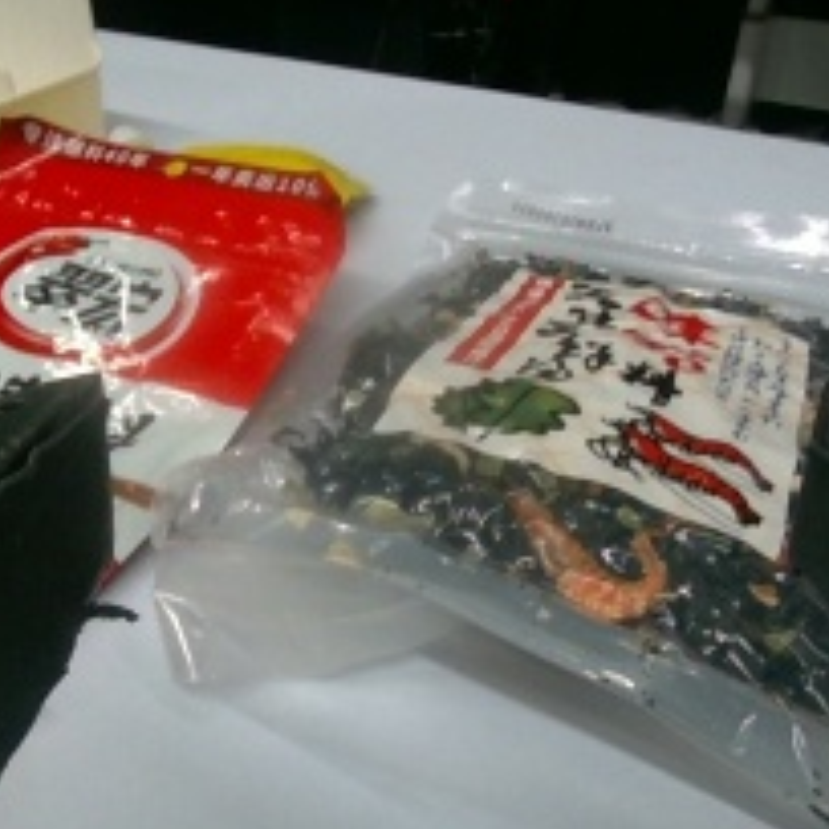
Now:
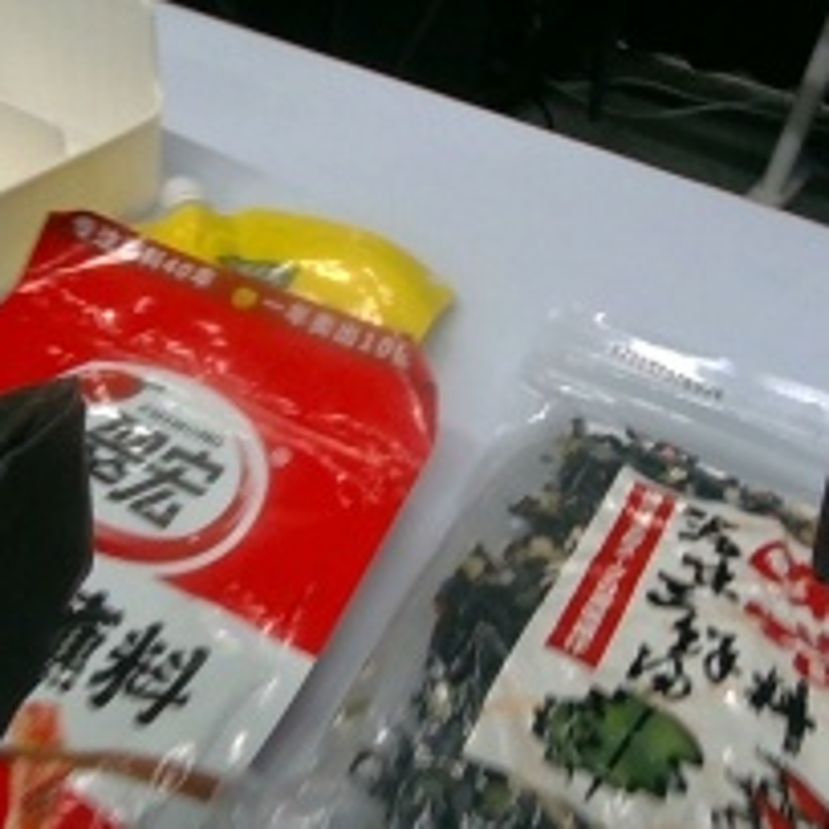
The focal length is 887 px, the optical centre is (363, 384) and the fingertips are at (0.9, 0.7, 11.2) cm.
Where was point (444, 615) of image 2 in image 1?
[356, 353]
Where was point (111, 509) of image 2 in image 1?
[66, 328]
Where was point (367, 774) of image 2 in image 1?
[289, 443]
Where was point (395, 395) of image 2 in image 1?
[309, 222]
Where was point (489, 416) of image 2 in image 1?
[406, 259]
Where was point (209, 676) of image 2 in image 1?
[155, 430]
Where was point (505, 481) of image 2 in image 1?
[416, 288]
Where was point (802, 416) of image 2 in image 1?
[680, 236]
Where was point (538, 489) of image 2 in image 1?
[444, 289]
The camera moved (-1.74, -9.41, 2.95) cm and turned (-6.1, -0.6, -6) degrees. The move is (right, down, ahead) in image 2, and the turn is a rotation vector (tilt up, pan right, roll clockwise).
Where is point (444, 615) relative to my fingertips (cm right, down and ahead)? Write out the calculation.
Same point in image 1: (356, 353)
Lens distortion: small
Corrected for the turn = (356, 353) rotated by (6.1, 0.6, 6) degrees = (374, 258)
Disparity in y = 258 − 615 = -357 px
Pixels from centre = 258 − 384 = -126 px
Depth = (focal length × move down − pixels from centre × move ahead) / disparity = (887 × (-9.41) − (-126) × 2.95) / (-357) = (-8346.67 − (-371.7)) / (-357) = -7974.97 / (-357) = 22.3 cm
Right of the camera = (x − centre x) × depth / focal length = (444 − 363) × 22.3 / 887 = 2.0 cm
Down from the camera = (y − centre y) × depth / focal length = (615 − 384) × 22.3 / 887 = 5.8 cm
Offset = (right, down, depth) − fingertips = (2.0, 5.8, 22.3) − (0.9, 0.7, 11.2) = (1.1, 5.1, 11.1) cm
Between the fingers? no
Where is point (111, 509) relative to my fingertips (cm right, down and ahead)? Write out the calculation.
Same point in image 1: (66, 328)
Lens distortion: small
Corrected for the turn = (66, 328) rotated by (6.1, 0.6, 6) degrees = (85, 202)
Disparity in y = 202 − 509 = -307 px
Pixels from centre = 202 − 384 = -182 px
Depth = (focal length × move down − pixels from centre × move ahead) / disparity = (887 × (-9.41) − (-182) × 2.95) / (-307) = (-8346.67 − (-536.9)) / (-307) = -7809.77 / (-307) = 25.4 cm
Right of the camera = (x − centre x) × depth / focal length = (111 − 363) × 25.4 / 887 = -7.2 cm
Down from the camera = (y − centre y) × depth / focal length = (509 − 384) × 25.4 / 887 = 3.6 cm
Offset = (right, down, depth) − fingertips = (-7.2, 3.6, 25.4) − (0.9, 0.7, 11.2) = (-8.1, 2.9, 14.2) cm
Between the fingers? no
